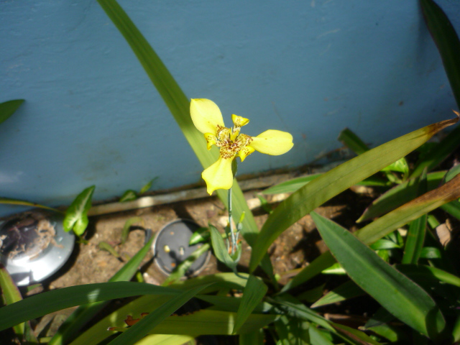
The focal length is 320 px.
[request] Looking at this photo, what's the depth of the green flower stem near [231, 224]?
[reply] Roughly 31.1 cm.
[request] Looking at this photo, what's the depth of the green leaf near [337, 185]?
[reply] Roughly 27.4 cm.
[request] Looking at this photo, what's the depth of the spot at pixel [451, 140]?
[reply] Roughly 45.4 cm.
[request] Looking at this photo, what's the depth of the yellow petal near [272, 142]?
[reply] Roughly 24.0 cm.
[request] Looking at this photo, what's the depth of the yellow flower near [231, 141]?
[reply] Roughly 25.3 cm.
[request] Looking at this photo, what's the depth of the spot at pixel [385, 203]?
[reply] Roughly 42.0 cm.
